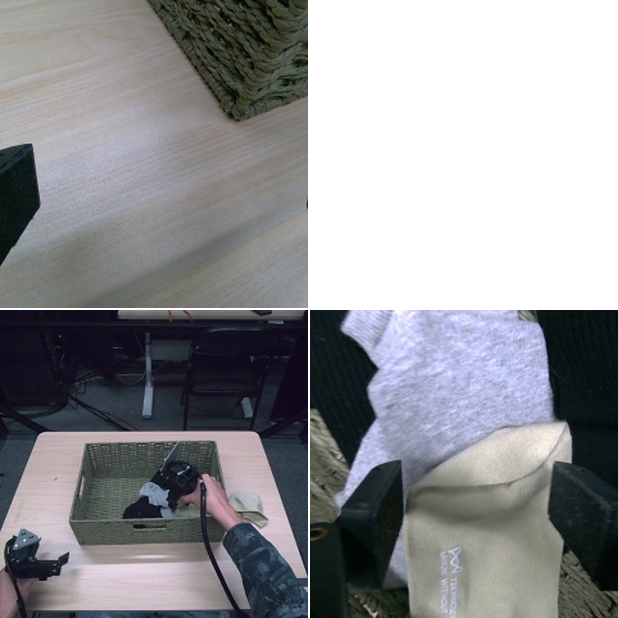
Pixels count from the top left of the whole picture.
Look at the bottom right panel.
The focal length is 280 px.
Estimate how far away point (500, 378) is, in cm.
11.5
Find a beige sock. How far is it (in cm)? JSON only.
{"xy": [482, 555], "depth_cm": 12.8}
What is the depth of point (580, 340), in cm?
11.6
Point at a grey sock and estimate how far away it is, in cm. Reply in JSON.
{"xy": [463, 387], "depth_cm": 11.1}
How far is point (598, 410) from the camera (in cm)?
11.7
